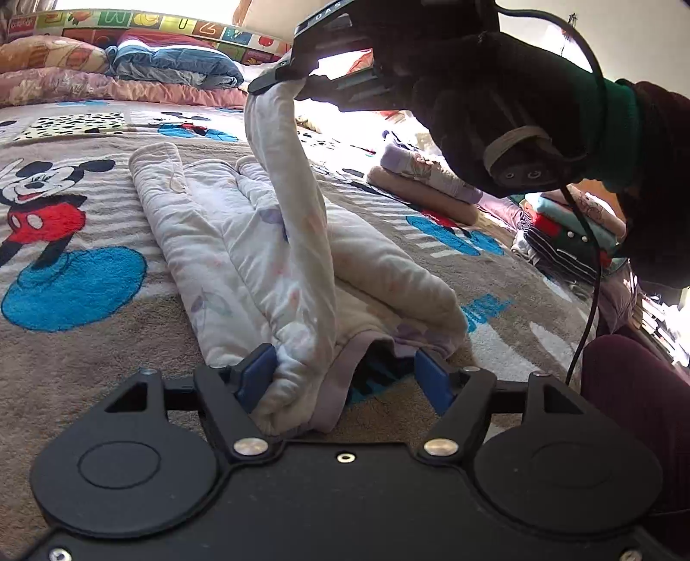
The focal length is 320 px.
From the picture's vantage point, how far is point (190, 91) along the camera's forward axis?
96.3 cm

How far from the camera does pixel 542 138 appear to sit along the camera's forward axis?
0.12m

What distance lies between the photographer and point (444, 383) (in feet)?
0.33

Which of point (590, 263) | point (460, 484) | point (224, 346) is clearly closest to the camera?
point (460, 484)

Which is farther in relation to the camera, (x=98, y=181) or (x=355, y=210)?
(x=355, y=210)

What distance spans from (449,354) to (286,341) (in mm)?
129

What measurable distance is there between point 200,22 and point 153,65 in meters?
0.56

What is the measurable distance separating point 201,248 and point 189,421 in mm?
124

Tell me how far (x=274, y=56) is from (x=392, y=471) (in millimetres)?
1968

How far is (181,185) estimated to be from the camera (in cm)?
27.3

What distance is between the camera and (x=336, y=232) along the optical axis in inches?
9.72

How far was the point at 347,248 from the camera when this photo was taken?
0.24 metres

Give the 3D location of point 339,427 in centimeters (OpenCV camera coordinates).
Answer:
(-0.4, 7.7, 15.4)

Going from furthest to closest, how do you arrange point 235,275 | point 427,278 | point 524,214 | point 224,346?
point 524,214 → point 427,278 → point 235,275 → point 224,346

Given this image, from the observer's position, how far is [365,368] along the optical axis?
0.647 feet

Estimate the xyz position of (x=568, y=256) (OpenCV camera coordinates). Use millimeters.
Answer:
(441, -45, 534)

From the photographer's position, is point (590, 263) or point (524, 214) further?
point (524, 214)

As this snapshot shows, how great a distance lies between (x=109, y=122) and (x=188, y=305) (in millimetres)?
679

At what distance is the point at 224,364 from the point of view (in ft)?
0.48

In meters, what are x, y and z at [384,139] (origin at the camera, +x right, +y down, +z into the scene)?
(0.085, -0.321, 0.692)

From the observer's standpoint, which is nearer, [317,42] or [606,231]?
[317,42]

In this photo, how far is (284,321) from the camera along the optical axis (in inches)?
6.70

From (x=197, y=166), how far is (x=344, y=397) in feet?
1.09
